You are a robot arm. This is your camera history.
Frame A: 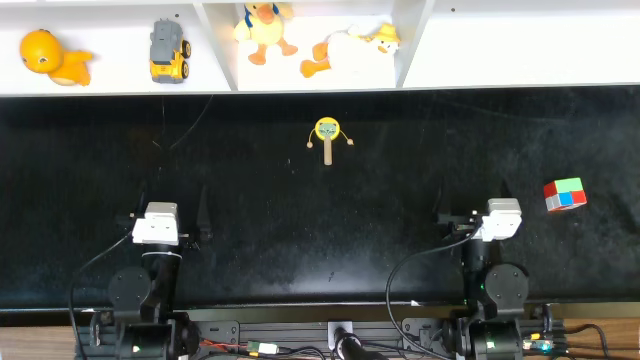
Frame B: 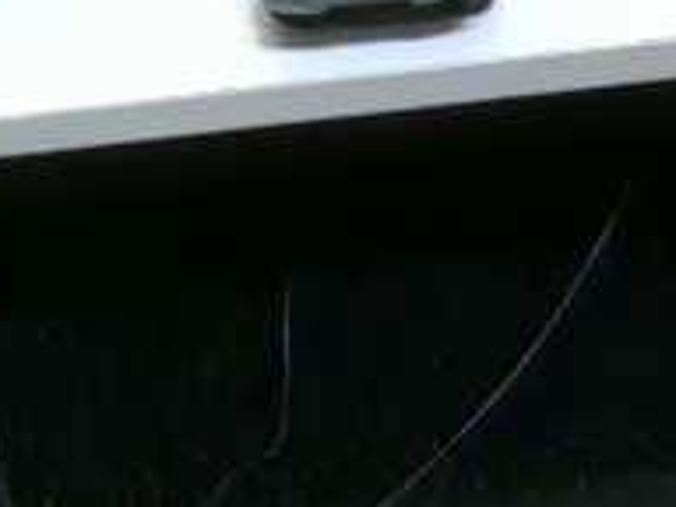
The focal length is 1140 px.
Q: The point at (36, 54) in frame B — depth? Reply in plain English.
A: The point at (36, 54) in frame B is at a depth of 34.2 cm.
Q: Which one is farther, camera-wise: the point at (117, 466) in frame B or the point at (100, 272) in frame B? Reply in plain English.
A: Of the point at (117, 466) in frame B and the point at (100, 272) in frame B, the more distant from the viewpoint is the point at (100, 272) in frame B.
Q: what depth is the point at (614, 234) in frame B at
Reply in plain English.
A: From where the picture was taken, the point at (614, 234) in frame B is about 37.5 cm away.
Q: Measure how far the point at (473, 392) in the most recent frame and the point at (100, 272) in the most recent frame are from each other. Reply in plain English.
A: The 3D distance between the point at (473, 392) in the most recent frame and the point at (100, 272) in the most recent frame comes to 15.2 cm.
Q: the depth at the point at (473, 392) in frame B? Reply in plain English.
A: The distance between the lens and the point at (473, 392) in frame B is 33.0 cm.
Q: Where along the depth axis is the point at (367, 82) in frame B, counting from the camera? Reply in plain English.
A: The estimated depth of the point at (367, 82) in frame B from the camera is 29.8 cm.
